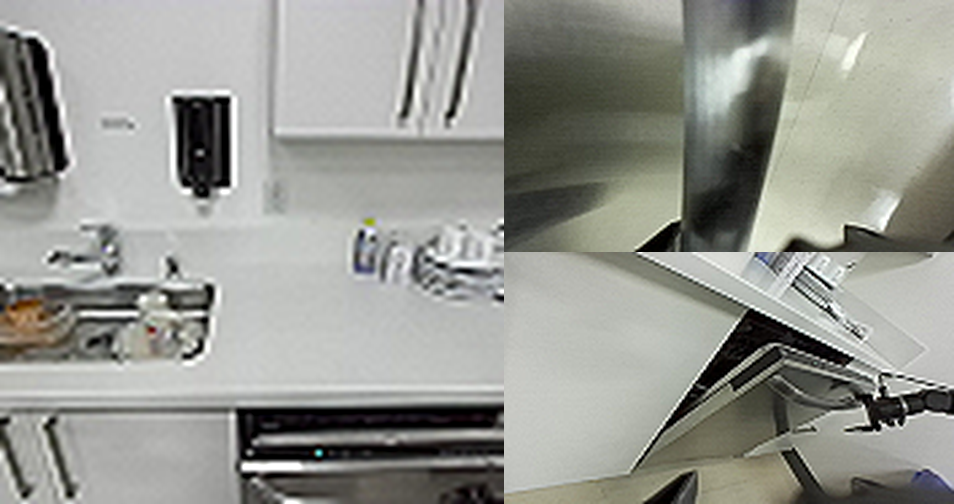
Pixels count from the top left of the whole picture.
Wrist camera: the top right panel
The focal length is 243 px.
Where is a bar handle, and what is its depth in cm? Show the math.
Pixel: (735, 135)
Edge pixels: (685, 125), (776, 126)
Span in the image = sqrt((776 - 685)**2 + (126 - 125)**2) = 91 px
Actual span ~ 3.4 cm
Depth = focal length * actual span / span in the image = 243 * 3.4 / 91 = 9.1 cm
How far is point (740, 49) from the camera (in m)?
0.072
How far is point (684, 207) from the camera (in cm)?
10.3
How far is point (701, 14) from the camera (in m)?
0.071
